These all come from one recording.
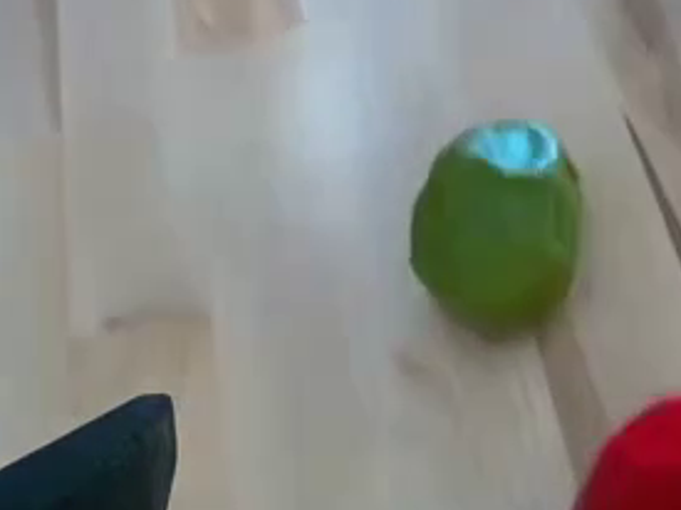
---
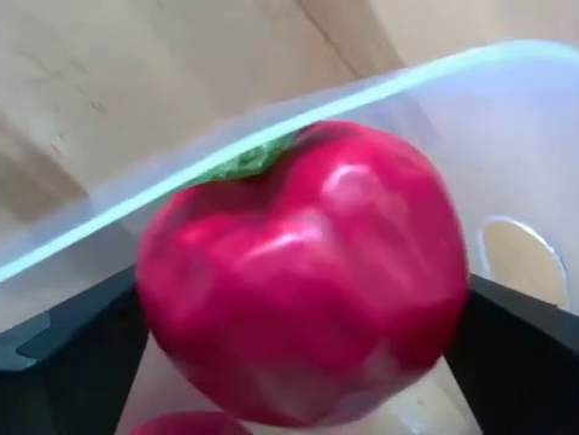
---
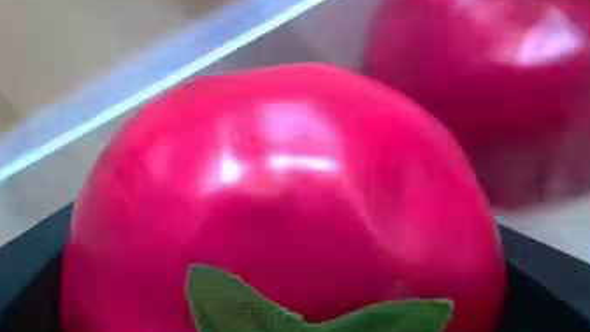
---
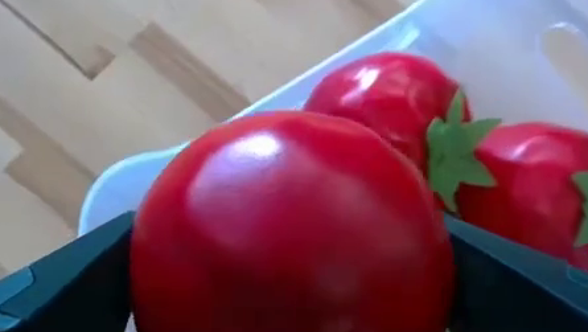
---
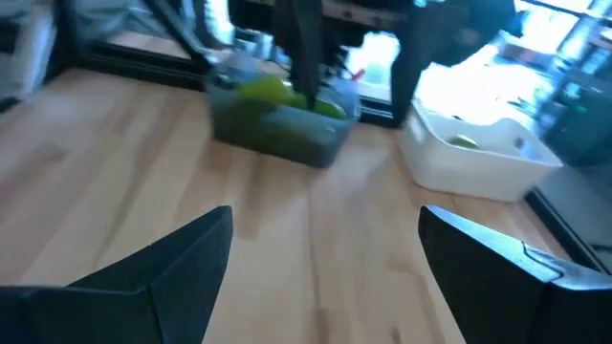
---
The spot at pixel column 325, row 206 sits 14.9 inches from the camera.
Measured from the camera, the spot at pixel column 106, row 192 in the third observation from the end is 2.9 inches away.
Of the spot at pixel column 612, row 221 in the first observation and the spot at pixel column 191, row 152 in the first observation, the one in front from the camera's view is the spot at pixel column 612, row 221 in the first observation.
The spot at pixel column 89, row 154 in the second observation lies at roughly 4.3 inches from the camera.
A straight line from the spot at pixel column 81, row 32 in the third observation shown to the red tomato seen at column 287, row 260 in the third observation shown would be 4.4 inches long.
